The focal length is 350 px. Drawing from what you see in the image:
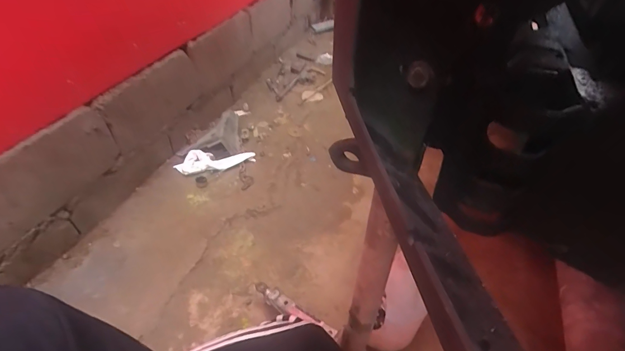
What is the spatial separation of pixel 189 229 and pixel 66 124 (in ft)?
1.377

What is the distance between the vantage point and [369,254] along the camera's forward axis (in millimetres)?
484

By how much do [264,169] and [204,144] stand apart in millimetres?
228

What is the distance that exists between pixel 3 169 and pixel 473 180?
3.022 ft

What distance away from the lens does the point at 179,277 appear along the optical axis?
935 millimetres

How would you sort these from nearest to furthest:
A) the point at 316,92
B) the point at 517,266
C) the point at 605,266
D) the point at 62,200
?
1. the point at 605,266
2. the point at 62,200
3. the point at 517,266
4. the point at 316,92

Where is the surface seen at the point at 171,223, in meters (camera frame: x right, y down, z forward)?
(-0.431, 0.146, 1.076)

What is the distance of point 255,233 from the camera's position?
1.057 meters

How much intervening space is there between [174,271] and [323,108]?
2.857 ft

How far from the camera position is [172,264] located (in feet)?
3.174

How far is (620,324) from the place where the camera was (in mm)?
627

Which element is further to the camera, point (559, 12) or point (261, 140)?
point (261, 140)

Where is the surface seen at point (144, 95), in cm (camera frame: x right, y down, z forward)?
(-50.6, -24.2, 105.9)

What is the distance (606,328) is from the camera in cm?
63.7

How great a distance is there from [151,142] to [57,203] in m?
0.349

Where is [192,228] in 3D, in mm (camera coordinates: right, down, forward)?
(-363, 159, 1059)

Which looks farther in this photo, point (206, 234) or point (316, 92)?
point (316, 92)

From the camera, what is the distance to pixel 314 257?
39.23 inches

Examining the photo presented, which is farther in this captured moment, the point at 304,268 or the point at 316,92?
the point at 316,92

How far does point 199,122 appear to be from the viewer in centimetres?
131.5

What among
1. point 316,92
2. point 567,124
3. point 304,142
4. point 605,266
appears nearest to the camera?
point 567,124

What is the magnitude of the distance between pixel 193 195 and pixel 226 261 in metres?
0.283

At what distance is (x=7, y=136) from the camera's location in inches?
27.97
